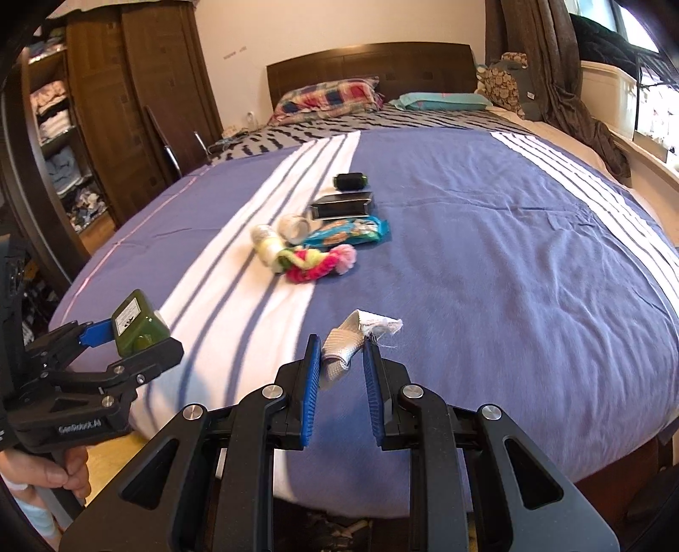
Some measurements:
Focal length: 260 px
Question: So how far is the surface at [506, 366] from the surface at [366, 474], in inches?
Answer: I get 4.7 inches.

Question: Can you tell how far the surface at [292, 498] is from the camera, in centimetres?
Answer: That's 14.8 centimetres.

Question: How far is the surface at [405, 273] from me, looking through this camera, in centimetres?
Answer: 23.3 centimetres from the camera.

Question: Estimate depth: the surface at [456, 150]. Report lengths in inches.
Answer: Roughly 20.6 inches from the viewpoint.

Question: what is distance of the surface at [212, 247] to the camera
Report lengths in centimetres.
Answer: Depth: 36.1 centimetres.

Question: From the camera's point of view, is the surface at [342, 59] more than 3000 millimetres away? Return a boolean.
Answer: false

